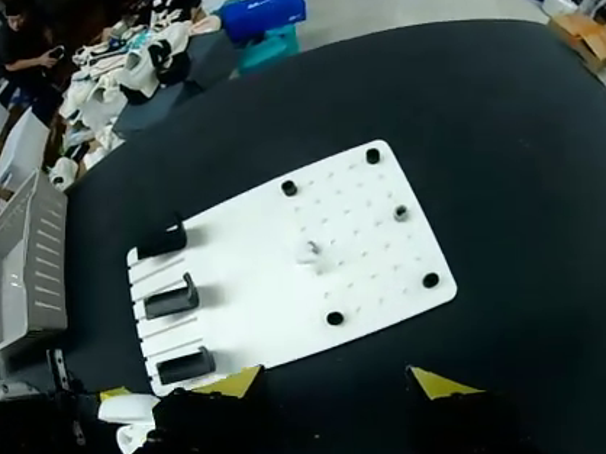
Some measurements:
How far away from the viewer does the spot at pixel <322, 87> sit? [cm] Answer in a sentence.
By my estimate, the spot at pixel <322, 87> is 32.6 cm from the camera.

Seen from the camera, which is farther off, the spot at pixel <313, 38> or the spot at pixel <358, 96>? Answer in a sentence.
Of the spot at pixel <313, 38> and the spot at pixel <358, 96>, the one sitting further away is the spot at pixel <313, 38>.

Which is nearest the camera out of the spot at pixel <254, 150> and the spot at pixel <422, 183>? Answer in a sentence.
Of the spot at pixel <254, 150> and the spot at pixel <422, 183>, the camera is closer to the spot at pixel <422, 183>.

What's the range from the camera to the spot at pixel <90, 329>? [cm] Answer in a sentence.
Measured from the camera, the spot at pixel <90, 329> is 30.2 cm away.

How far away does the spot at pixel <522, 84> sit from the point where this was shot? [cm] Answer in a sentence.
The camera's distance to the spot at pixel <522, 84> comes out to 27.3 cm.

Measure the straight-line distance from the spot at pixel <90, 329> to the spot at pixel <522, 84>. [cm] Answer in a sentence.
The spot at pixel <522, 84> lies at a distance from the spot at pixel <90, 329> of about 61.2 cm.

